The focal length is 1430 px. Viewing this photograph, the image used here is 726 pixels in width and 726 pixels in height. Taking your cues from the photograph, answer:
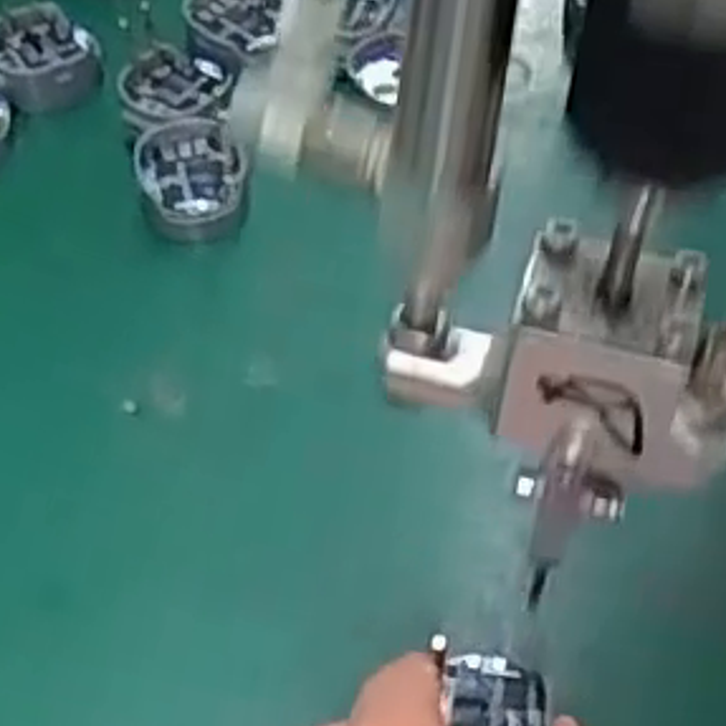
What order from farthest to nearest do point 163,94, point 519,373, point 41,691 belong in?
point 163,94 > point 41,691 > point 519,373

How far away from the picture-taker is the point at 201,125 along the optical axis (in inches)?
13.71

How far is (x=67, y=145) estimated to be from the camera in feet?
1.203

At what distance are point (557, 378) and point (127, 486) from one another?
0.137 metres

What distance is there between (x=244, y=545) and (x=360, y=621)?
0.029 meters

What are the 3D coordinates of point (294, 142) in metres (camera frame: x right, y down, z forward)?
(-0.009, -0.029, 0.191)

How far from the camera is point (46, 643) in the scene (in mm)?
285

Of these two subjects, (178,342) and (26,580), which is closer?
(26,580)

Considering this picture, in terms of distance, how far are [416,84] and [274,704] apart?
150mm

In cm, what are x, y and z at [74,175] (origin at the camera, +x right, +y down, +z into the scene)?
(-7.0, -4.6, 36.1)

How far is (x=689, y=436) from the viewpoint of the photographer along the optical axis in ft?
0.622

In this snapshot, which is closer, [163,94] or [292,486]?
[292,486]

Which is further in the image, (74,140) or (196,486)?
(74,140)

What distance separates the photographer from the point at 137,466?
0.304 metres

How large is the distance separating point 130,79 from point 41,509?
11.7 cm

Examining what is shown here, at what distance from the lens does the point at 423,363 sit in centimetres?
20.0

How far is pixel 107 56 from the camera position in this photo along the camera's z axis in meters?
0.374

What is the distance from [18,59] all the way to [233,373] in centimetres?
11.2

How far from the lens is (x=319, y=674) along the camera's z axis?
28.2 centimetres

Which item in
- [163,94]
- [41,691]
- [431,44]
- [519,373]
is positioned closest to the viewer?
[431,44]

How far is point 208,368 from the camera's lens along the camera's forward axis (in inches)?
12.40

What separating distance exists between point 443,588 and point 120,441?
0.256 ft

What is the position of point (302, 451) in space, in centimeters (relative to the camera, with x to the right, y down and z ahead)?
(-1.2, 1.8, 29.8)
